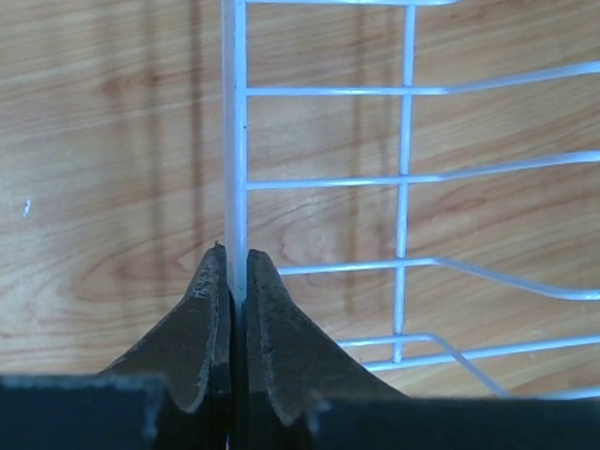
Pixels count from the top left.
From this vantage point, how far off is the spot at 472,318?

26.9 centimetres.

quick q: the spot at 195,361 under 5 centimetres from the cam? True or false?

False.

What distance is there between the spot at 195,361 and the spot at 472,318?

20.9 centimetres.

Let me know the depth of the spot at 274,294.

11.1 centimetres.

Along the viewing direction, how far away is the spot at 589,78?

25.6 centimetres.

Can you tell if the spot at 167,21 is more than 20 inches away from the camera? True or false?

False.

